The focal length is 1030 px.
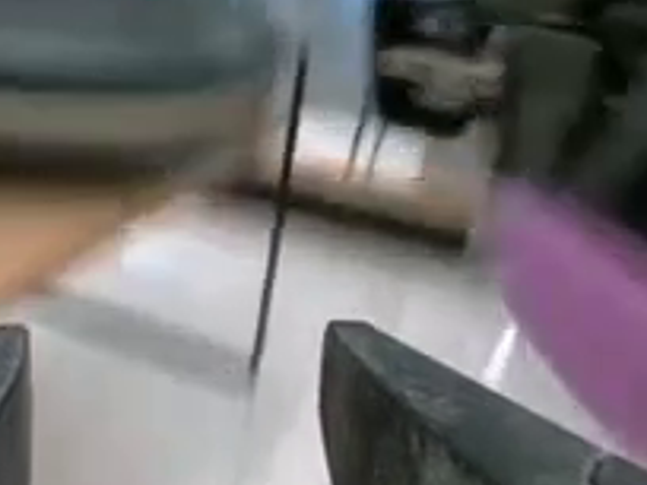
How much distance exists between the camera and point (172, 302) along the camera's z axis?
0.631 m

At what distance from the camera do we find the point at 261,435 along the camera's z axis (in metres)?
0.515

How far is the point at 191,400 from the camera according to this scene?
53.4 cm

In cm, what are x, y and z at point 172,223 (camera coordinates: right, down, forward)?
(-11.0, -1.4, 74.1)

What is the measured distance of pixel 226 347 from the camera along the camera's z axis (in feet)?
1.943

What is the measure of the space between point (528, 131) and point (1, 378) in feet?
0.888

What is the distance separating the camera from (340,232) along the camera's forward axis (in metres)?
0.767

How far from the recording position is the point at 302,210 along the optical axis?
788 mm

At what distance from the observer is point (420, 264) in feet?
2.431

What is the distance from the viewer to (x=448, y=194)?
0.841 meters

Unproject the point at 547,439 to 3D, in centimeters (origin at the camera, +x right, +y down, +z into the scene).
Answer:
(1.6, 1.4, 8.2)

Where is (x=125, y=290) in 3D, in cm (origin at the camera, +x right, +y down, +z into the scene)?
(-12.4, 3.0, 63.4)

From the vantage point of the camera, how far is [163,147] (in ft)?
1.219
